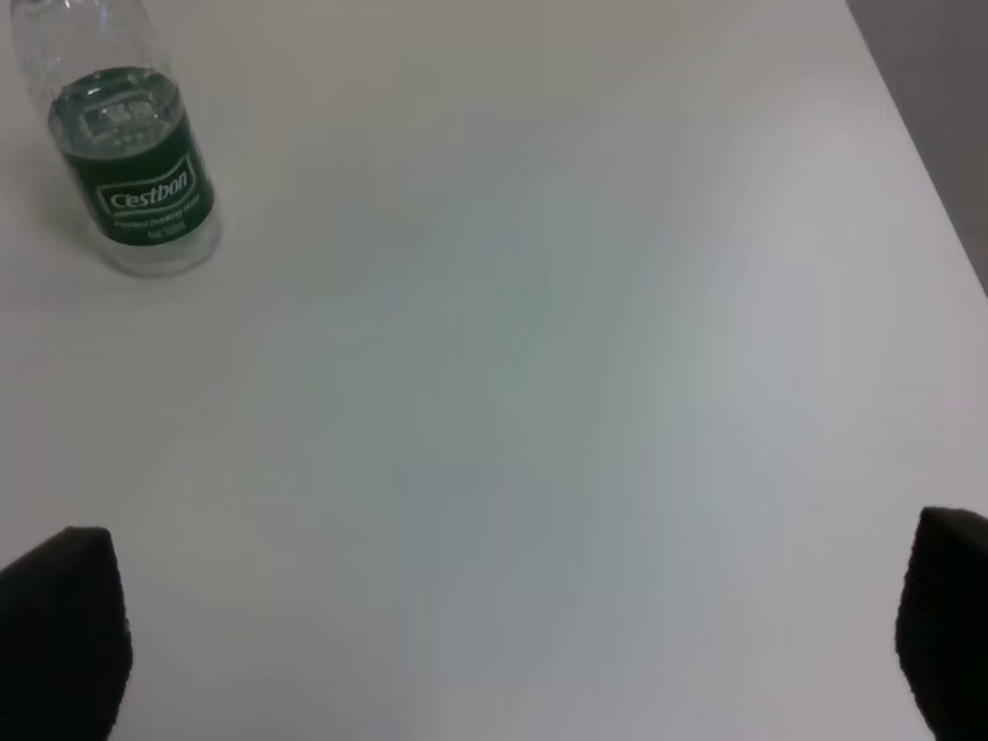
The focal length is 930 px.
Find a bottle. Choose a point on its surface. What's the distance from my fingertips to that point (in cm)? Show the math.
Where the fingertips would meet: at (527, 614), depth: about 12.0 cm
Bottle: at (90, 54), depth: about 33.0 cm
Forward = object depth - fingertip depth = 33.0 - 12.0 = 21.0 cm
Right of the fingertips: about -14.5 cm
Down from the fingertips: about -14.4 cm
Distance = sqrt(forward^2 + right^2 + down^2) = sqrt(21.0^2 + (-14.5)^2 + (-14.4)^2) = 29.3 cm
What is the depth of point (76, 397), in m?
0.386
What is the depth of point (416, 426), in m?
0.380
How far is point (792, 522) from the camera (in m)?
0.355
